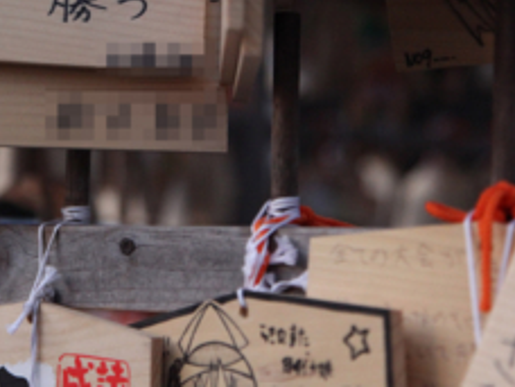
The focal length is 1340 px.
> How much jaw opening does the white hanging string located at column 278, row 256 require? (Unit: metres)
0.021 meters.
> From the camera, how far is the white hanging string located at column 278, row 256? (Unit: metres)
0.546 meters.
